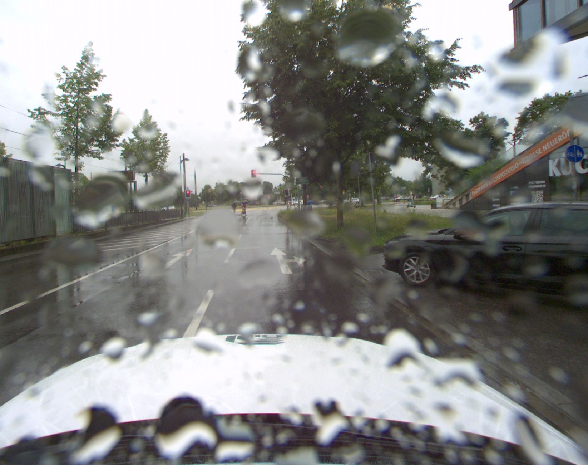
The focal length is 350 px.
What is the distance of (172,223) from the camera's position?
2678cm

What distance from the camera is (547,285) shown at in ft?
17.2

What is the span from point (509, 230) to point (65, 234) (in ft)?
46.1

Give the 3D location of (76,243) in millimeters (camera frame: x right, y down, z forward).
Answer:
(-8323, 445, 12300)

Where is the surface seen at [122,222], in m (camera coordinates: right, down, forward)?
(-9.71, -0.56, 18.41)

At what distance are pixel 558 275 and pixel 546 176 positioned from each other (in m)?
20.7

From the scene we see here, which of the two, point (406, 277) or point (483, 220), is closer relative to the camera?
point (406, 277)

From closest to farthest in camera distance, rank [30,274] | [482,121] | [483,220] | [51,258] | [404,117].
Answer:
[483,220]
[51,258]
[30,274]
[404,117]
[482,121]

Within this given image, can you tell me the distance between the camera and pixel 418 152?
552 inches

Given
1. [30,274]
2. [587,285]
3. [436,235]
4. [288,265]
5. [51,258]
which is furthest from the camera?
[30,274]

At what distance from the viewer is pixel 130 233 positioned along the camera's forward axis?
57.4 feet

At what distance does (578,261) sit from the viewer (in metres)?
5.02

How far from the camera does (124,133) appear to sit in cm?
1462

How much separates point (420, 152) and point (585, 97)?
4956 millimetres

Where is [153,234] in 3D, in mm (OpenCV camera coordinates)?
(-7663, 82, 17900)

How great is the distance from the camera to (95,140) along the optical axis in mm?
14326

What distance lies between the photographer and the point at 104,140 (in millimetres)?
14873

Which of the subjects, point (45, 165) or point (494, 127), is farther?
point (494, 127)

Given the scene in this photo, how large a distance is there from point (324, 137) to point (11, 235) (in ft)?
36.3

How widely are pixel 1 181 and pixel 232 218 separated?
102 feet

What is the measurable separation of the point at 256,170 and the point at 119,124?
2794cm

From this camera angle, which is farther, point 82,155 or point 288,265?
point 82,155

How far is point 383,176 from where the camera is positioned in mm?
57175
